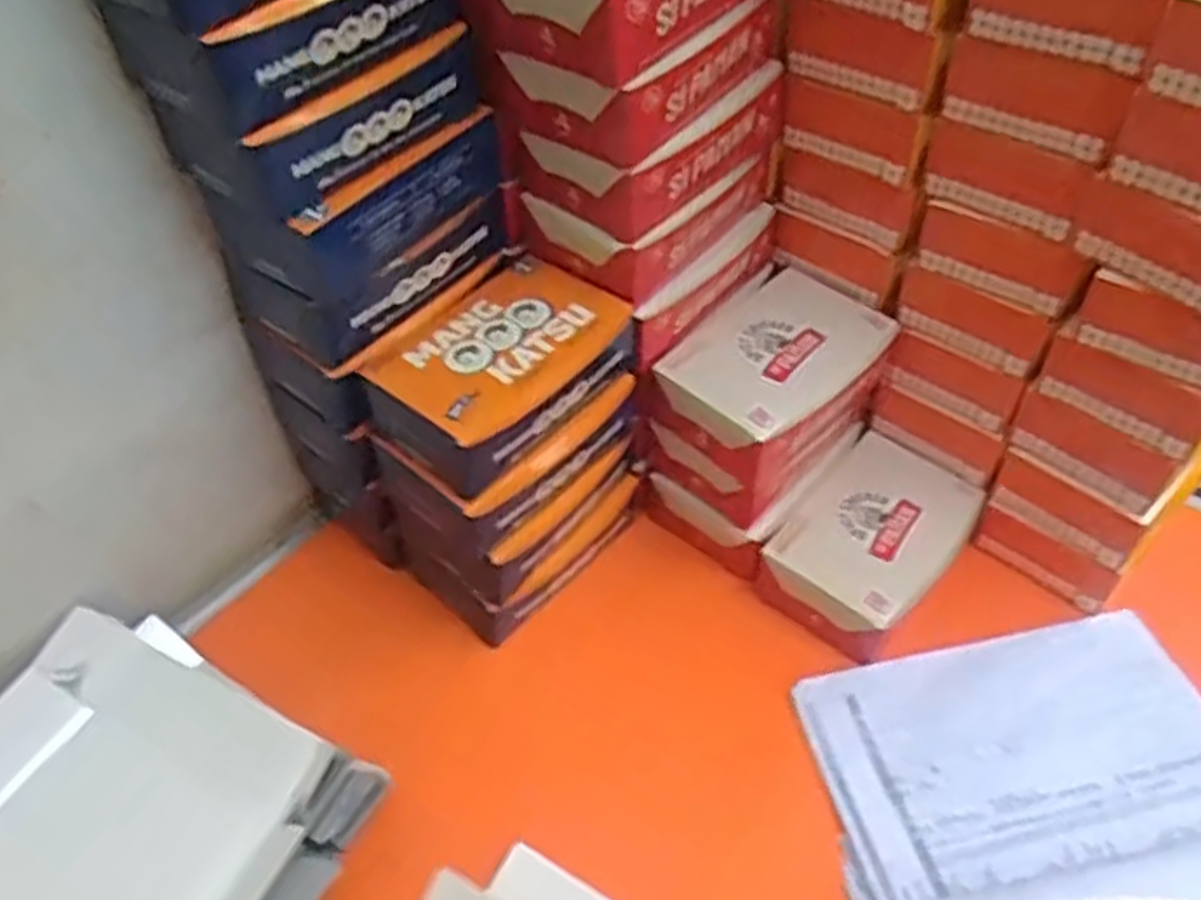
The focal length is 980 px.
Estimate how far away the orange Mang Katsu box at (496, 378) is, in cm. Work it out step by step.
Opposite edges: (394, 446), (590, 284)
True size ≈ 18.3 cm
Apparent size = sqrt((590 - 394)^2 + (446 - 284)^2) = 254 px
Depth = focal length * true size / apparent size = 980 * 18.3 / 254 = 70.6 cm
